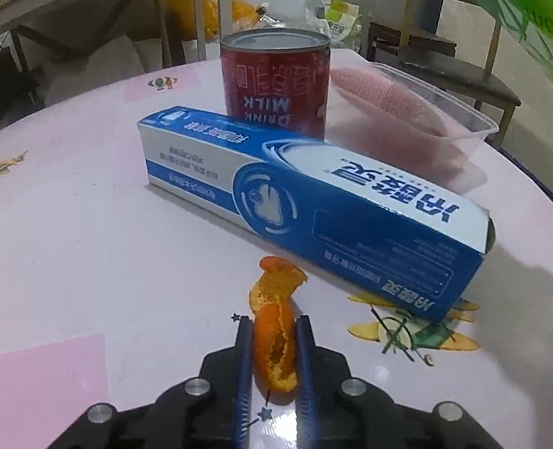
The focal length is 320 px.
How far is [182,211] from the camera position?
0.609 ft

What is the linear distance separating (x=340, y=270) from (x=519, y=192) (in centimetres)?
19.9

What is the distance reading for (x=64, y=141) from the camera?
0.907ft

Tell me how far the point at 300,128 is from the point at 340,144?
7.6cm

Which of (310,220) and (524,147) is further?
(524,147)

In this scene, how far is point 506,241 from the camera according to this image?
0.168m

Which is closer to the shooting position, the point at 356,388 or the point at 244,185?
the point at 356,388

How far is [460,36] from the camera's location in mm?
1236

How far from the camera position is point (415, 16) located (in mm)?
1420

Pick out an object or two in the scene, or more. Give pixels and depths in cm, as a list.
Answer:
- orange peel (275, 328): 11.1 cm
- red milk can (275, 82): 15.5 cm
- pink table (64, 225): 18.0 cm

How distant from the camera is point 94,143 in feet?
0.859

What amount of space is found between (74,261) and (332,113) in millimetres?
250

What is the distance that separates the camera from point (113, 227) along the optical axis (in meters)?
0.177

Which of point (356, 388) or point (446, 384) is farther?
point (446, 384)

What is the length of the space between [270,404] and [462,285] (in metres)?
0.090

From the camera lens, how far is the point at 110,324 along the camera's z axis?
0.129 metres

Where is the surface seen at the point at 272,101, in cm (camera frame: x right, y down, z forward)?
(-0.2, -6.7, 16.4)

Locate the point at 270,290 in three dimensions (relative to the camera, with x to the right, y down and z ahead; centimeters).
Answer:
(-0.2, 2.7, 12.6)
